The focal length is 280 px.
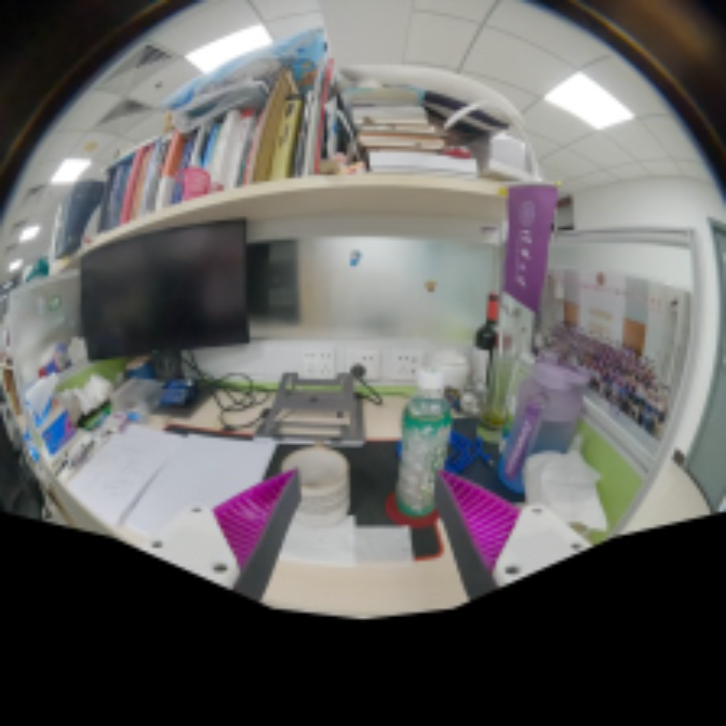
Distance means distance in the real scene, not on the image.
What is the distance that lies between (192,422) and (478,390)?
2.180 feet

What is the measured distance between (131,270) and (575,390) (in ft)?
3.119

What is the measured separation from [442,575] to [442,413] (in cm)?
20.3

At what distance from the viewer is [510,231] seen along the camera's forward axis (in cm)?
40.1

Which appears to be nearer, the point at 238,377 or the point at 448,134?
the point at 448,134

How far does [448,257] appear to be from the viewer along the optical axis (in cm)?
66.4

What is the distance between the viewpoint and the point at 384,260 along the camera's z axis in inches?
26.64

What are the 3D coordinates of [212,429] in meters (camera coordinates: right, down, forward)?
(-0.338, 0.150, 0.555)

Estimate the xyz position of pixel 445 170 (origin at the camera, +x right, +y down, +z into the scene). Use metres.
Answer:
(0.134, -0.315, 0.372)

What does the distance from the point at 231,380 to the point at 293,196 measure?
540 millimetres

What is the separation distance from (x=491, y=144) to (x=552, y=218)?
0.261m

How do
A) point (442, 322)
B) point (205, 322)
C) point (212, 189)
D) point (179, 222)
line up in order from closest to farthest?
point (212, 189)
point (179, 222)
point (205, 322)
point (442, 322)

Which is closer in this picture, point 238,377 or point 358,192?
point 358,192

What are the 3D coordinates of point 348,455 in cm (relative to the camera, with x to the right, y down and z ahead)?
(-2.9, 17.1, 50.2)

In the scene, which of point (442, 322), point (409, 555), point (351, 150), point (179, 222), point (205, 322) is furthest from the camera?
point (442, 322)

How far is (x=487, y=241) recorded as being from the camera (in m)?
0.628

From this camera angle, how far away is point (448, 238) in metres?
0.635

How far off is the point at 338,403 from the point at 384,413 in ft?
0.389

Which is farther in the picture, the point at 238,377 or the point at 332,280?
the point at 238,377

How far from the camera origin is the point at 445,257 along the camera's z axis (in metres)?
0.664

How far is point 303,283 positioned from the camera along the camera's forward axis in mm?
703

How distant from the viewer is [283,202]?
1.566 feet

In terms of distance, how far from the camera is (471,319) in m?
0.714
